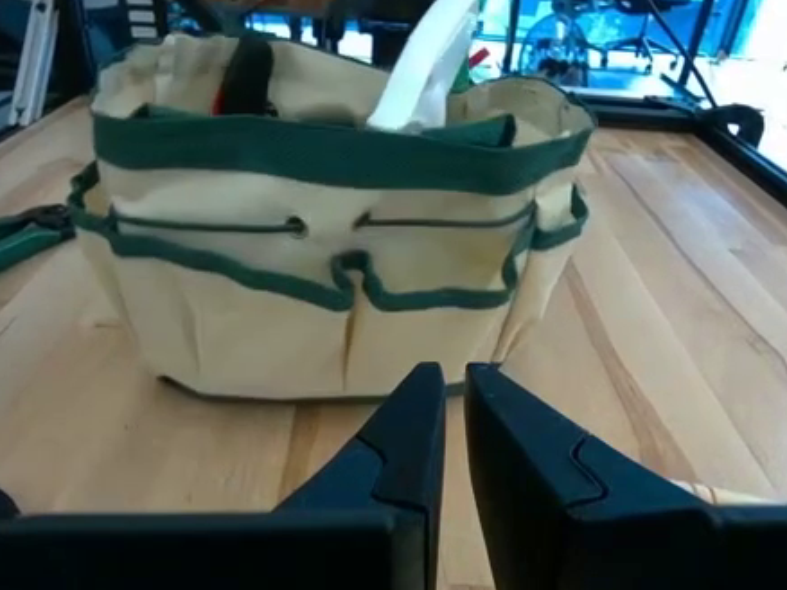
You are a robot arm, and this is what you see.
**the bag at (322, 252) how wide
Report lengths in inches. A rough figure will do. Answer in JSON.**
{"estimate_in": 8}

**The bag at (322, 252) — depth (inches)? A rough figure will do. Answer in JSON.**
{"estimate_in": 8}

